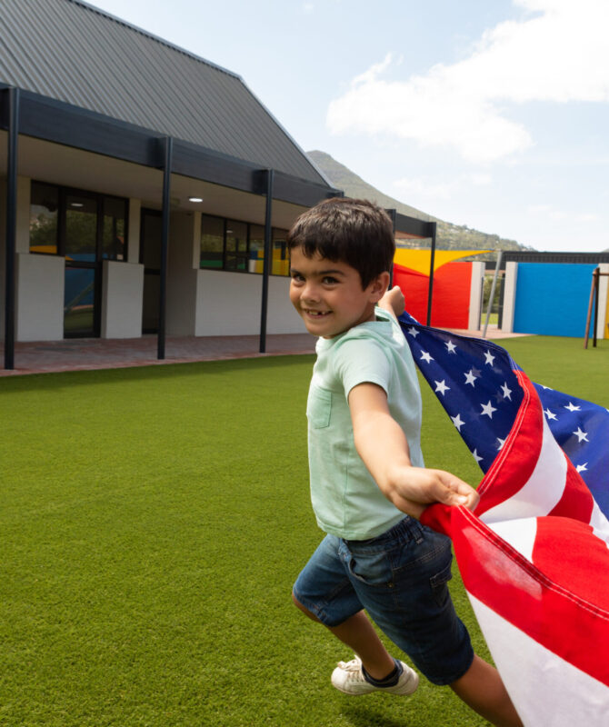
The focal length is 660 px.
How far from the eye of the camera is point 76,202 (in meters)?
14.2

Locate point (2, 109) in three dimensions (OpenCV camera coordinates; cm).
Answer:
(-374, -314, 820)

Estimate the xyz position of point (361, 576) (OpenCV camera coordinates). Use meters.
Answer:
(0.15, 0.55, 1.72)

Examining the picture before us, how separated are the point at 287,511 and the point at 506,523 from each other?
2824mm

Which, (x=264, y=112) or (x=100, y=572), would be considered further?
(x=264, y=112)

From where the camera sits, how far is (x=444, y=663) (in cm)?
171

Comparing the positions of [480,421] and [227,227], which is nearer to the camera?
[480,421]

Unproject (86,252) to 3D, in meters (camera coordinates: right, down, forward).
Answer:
(-4.74, -2.43, 14.46)

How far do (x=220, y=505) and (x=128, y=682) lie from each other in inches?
71.0

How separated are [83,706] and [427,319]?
1900 centimetres

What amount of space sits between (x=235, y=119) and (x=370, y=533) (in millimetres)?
15298

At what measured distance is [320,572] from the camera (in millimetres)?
1980

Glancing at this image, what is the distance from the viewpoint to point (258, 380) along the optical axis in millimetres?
9688

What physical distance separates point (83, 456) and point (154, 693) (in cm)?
311

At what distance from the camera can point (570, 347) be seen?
19531 millimetres

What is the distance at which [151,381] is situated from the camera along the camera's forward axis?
9.03m

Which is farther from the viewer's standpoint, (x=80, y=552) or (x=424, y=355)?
(x=80, y=552)

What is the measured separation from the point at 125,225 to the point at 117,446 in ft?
35.7

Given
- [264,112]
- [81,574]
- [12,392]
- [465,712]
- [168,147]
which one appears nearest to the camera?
[465,712]

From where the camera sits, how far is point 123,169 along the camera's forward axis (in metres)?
11.6

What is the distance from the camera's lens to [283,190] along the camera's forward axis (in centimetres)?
1341

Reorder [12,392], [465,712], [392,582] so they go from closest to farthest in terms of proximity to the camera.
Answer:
[392,582] → [465,712] → [12,392]

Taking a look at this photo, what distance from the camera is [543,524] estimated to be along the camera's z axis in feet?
4.36
